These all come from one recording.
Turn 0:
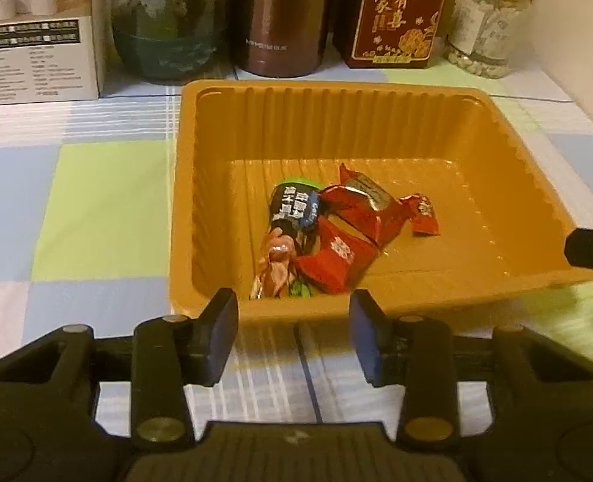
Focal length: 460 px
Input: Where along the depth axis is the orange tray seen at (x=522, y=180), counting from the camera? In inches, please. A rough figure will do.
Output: 13 inches
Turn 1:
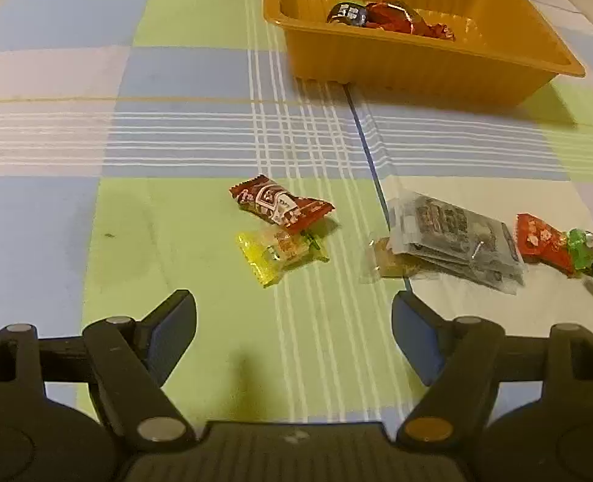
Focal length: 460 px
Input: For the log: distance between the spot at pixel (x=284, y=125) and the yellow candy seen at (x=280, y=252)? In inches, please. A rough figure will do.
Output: 4 inches
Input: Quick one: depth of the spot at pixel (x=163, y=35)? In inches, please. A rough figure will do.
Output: 14 inches
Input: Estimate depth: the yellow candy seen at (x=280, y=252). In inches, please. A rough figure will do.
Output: 9 inches
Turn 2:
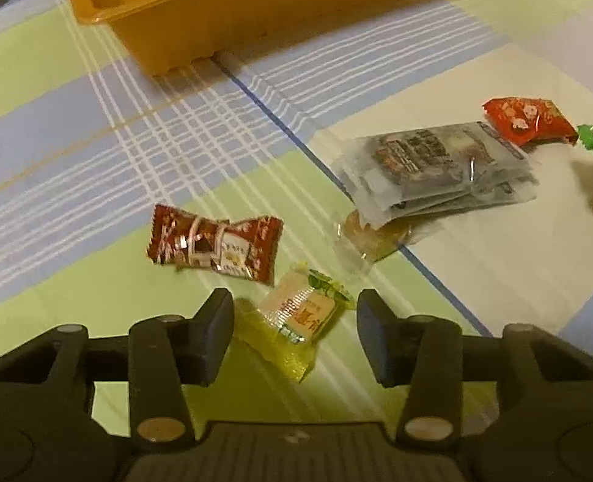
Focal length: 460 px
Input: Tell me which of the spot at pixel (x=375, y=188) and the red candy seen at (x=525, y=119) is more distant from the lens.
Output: the red candy seen at (x=525, y=119)
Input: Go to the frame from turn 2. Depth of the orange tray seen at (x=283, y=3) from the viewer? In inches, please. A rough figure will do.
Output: 10 inches
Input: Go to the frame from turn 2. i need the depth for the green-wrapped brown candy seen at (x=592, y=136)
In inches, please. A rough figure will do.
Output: 6 inches
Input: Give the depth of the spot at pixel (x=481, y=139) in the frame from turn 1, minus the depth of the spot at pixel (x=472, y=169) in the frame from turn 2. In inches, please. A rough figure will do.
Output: 6 inches
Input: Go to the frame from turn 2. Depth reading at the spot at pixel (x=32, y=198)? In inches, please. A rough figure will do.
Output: 8 inches
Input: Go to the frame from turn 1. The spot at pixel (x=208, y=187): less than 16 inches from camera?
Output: yes
